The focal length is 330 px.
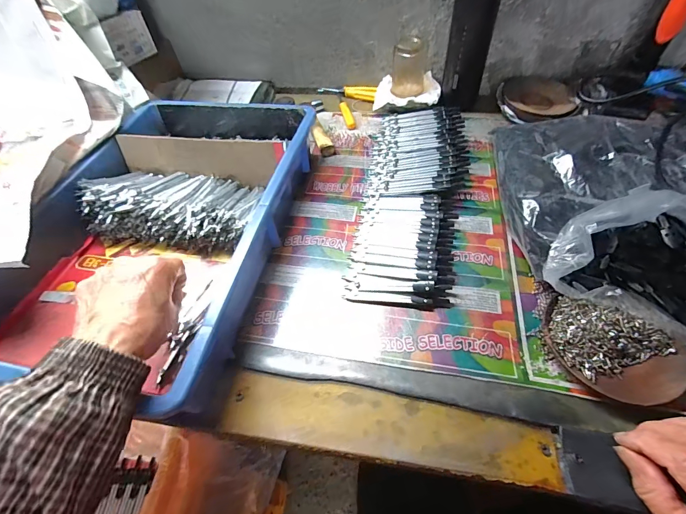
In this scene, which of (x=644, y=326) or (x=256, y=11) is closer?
(x=644, y=326)

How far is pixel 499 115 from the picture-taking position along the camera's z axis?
0.58 meters

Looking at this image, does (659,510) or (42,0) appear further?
(42,0)

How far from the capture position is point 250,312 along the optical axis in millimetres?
370

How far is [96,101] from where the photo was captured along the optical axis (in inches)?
18.26

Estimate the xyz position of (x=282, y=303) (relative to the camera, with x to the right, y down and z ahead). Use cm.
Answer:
(-6.9, 5.3, 37.9)

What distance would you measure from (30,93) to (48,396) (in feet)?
1.65

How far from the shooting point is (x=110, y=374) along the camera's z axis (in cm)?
21.6

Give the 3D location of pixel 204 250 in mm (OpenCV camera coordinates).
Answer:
(-179, -9, 427)

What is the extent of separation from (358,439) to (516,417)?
139mm

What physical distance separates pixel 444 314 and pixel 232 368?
0.742 ft

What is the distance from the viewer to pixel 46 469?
0.18 metres

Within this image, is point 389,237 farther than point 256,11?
No

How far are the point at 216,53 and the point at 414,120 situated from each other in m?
0.44

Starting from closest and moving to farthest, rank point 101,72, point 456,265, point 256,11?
point 456,265, point 101,72, point 256,11

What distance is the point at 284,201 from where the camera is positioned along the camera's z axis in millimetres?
446

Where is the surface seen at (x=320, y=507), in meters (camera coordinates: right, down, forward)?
(-0.053, 0.588, 0.776)

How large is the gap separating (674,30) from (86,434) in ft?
2.60

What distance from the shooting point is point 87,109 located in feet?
1.53

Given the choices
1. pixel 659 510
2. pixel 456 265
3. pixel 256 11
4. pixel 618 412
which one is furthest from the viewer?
pixel 256 11

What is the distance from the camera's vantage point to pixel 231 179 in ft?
1.55

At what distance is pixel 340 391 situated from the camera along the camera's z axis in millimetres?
312

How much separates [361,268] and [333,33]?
47.4cm
